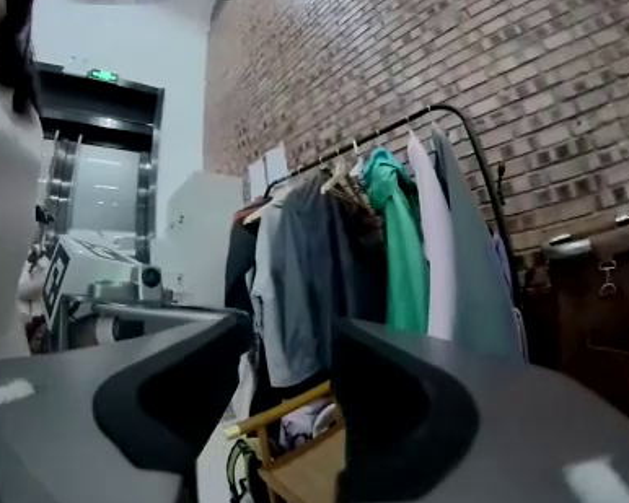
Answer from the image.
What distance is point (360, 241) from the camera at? About 82.3 cm.
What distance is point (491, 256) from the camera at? About 43.4 cm.
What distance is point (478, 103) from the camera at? About 70.5 cm.
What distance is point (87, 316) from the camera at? About 13.0 cm.
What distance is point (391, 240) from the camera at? About 58.5 cm.
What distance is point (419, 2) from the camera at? About 70.9 cm.
